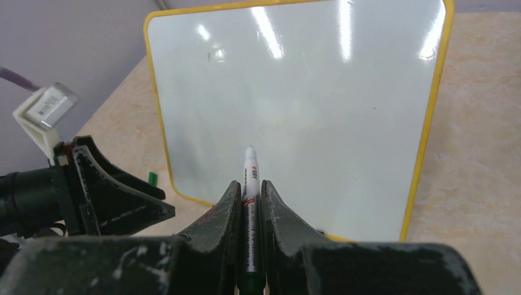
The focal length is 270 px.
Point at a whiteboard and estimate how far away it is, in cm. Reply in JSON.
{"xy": [297, 79], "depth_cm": 29.3}
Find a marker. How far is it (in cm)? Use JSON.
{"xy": [252, 276], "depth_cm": 9.1}
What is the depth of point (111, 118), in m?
0.679
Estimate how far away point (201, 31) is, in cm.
32.4
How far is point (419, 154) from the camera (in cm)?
26.4
